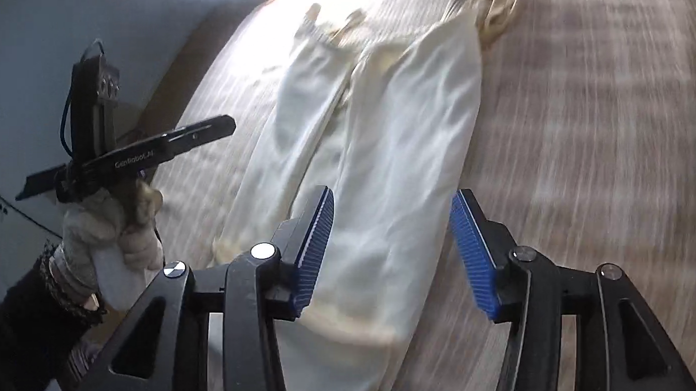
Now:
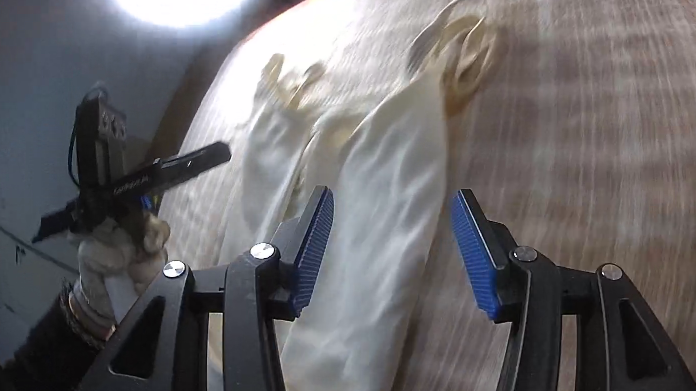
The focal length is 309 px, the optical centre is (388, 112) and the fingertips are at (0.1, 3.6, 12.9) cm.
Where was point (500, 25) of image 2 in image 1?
out of view
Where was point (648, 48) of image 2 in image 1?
[636, 13]
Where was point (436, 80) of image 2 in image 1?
[472, 22]
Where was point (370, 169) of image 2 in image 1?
[417, 81]
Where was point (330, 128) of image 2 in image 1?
[377, 54]
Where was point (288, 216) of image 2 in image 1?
[327, 133]
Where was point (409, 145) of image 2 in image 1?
[453, 60]
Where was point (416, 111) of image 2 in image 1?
[459, 37]
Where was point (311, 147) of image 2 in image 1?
[358, 70]
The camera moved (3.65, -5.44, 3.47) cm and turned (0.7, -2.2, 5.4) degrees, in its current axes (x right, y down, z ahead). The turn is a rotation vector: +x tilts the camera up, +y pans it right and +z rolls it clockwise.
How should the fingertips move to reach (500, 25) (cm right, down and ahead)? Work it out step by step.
In image 1: out of view, so can't triangulate
Depth by eye ≈ 20.0 cm
Right of the camera ≈ 7.9 cm
Down from the camera ≈ -6.1 cm
From the fingertips = (right, down, depth) − fingertips = (7.9, -6.1, 20.0) − (0.1, 3.6, 12.9) = (7.8, -9.7, 7.1) cm
Between the fingers? no
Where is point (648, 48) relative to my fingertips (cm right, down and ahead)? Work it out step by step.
In image 1: (636, 13)
Lens distortion: too large to triangulate
Depth by eye ≈ 12.7 cm
Right of the camera ≈ 15.0 cm
Down from the camera ≈ -3.7 cm
From the fingertips = (right, down, depth) − fingertips = (15.0, -3.7, 12.7) − (0.1, 3.6, 12.9) = (14.9, -7.3, -0.2) cm
Between the fingers? no
